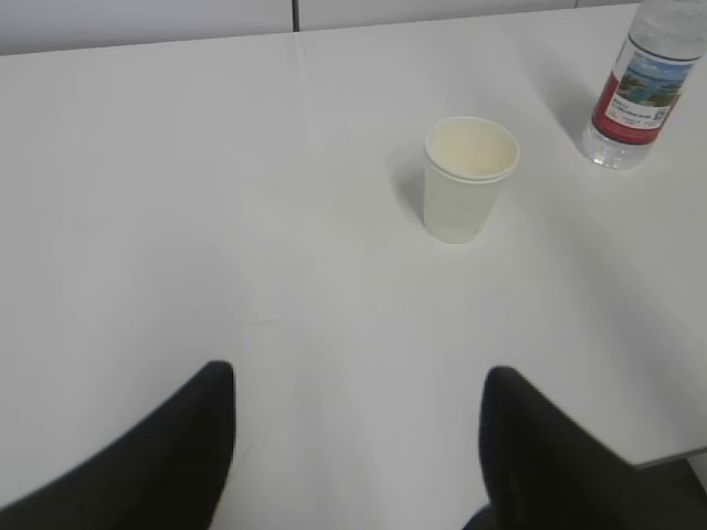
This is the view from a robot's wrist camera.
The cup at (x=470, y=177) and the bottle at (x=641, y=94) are 7.2in apart.
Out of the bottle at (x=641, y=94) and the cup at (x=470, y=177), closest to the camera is the cup.
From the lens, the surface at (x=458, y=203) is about 16.4in away.
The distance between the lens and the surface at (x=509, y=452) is 4.0in.
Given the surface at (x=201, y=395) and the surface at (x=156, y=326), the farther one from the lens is the surface at (x=156, y=326).
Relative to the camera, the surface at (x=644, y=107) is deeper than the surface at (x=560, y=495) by 14.9in.
